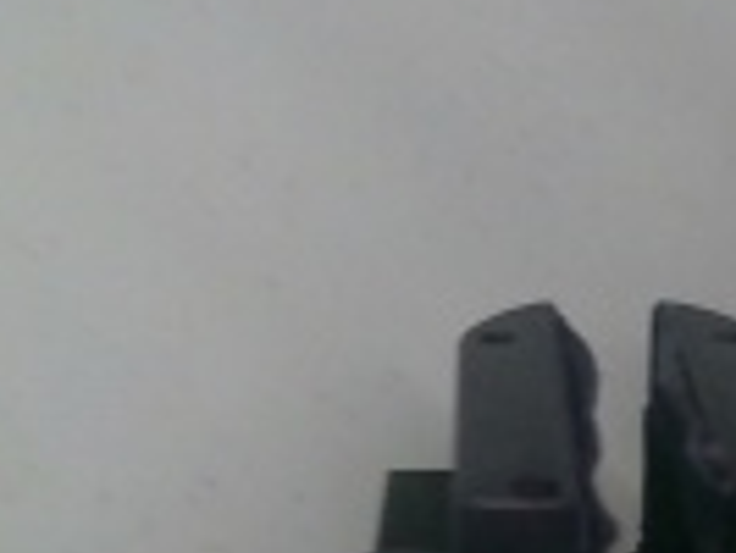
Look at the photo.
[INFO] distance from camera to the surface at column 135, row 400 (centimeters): 13.5
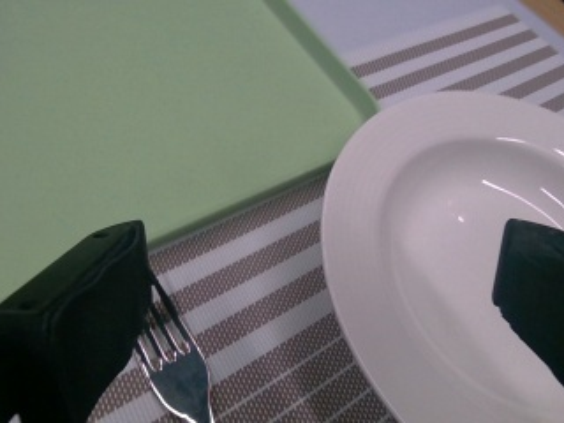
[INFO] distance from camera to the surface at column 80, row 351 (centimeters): 6.5
